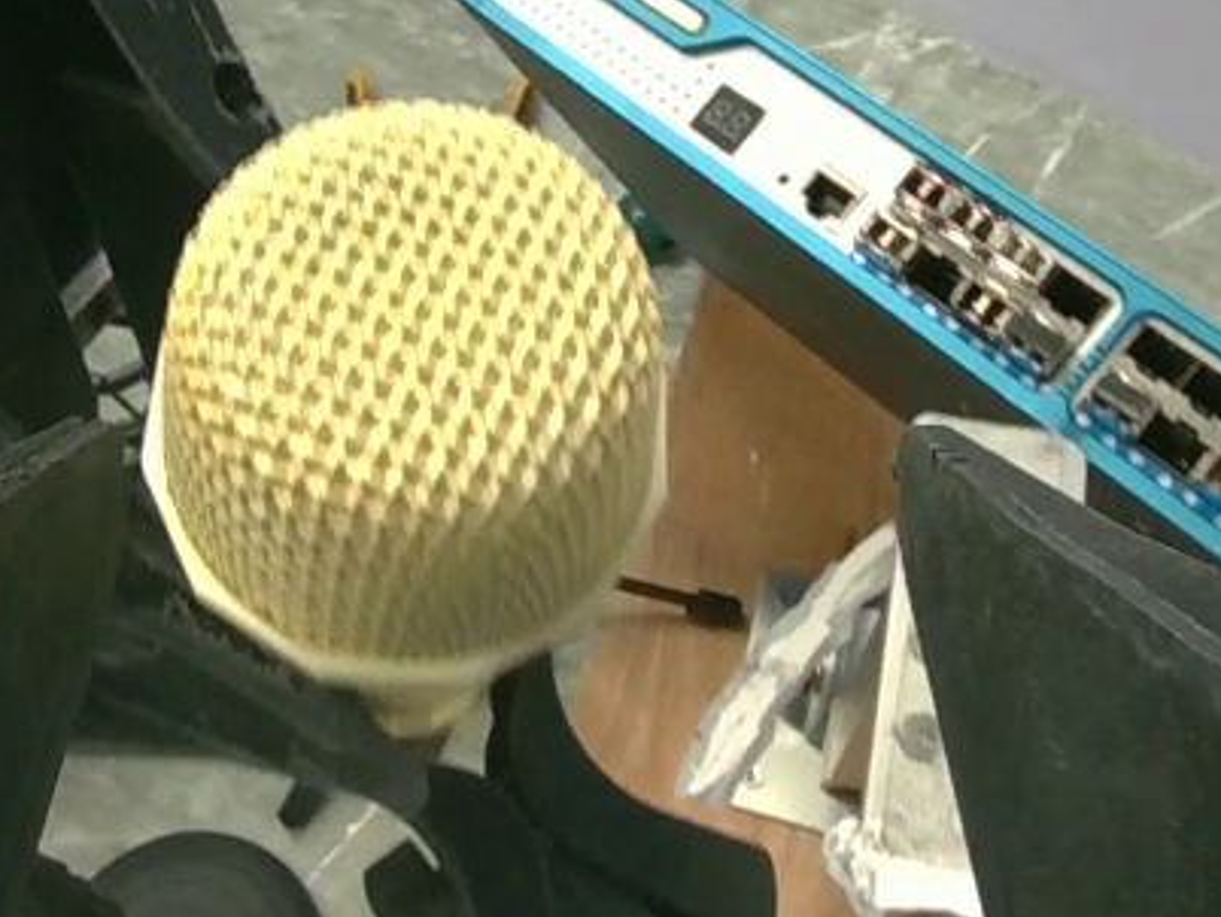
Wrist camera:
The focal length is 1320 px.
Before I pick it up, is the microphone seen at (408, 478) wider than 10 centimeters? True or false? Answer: False.
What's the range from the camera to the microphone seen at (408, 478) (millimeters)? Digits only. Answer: 120
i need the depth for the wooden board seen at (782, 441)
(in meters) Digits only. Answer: 0.601
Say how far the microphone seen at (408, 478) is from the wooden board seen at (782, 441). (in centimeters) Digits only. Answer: 49.8
